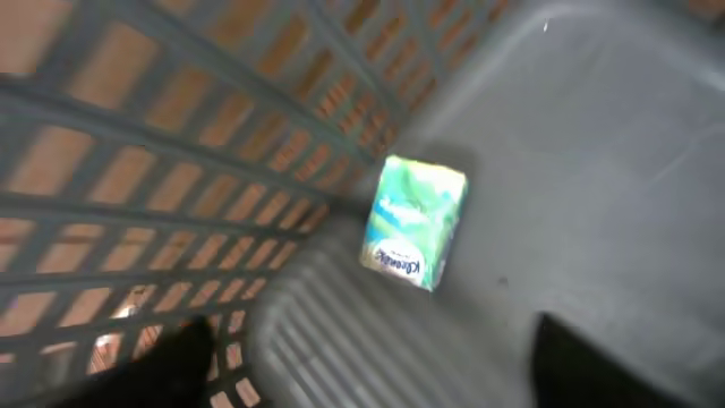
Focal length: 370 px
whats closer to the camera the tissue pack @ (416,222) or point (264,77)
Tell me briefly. Should be point (264,77).
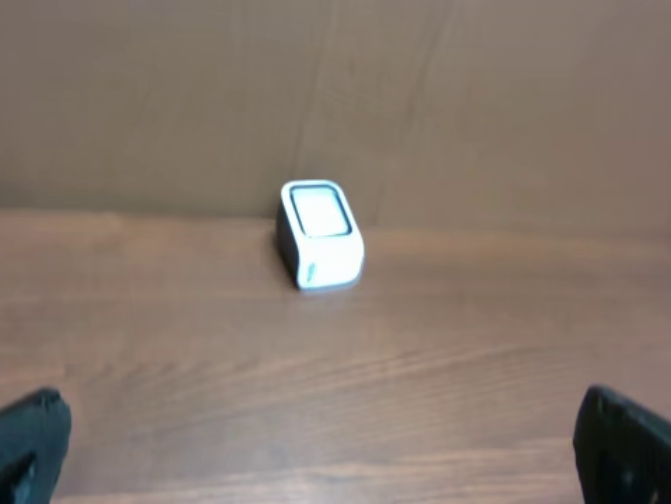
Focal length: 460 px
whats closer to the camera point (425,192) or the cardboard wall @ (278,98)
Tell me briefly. Should be the cardboard wall @ (278,98).
